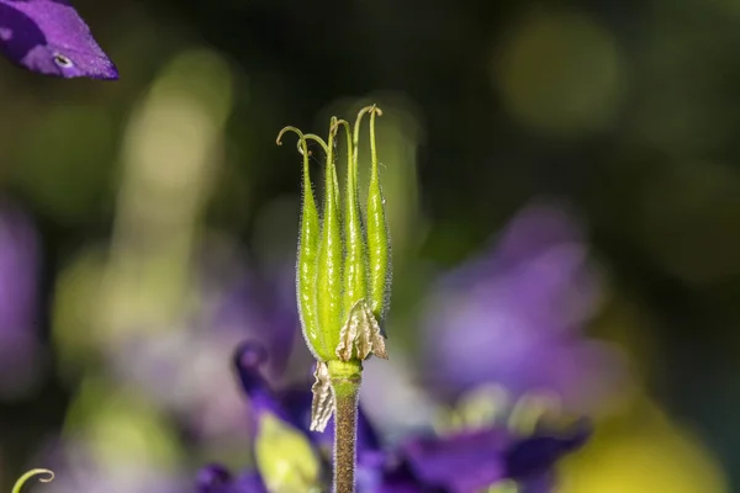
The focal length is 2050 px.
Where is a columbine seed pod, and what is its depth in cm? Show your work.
Position in the image: (342, 266)
Edges: (322, 429), (344, 121)
Span in the image = √((344 - 322)² + (429 - 121)²) = 309 px
Actual span ≈ 3.6 cm
Depth = focal length · actual span / span in the image = 2050 · 3.6 / 309 = 23.9 cm
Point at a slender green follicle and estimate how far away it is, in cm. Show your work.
Position in the image: (307, 255)
Edges: (297, 130), (315, 356)
Span in the image = √((315 - 297)² + (356 - 130)²) = 227 px
Actual span ≈ 2.7 cm
Depth = focal length · actual span / span in the image = 2050 · 2.7 / 227 = 24.4 cm
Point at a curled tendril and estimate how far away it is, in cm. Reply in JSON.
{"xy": [357, 127], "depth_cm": 24.3}
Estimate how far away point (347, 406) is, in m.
0.233
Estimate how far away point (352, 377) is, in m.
0.234
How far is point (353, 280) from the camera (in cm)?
23.9
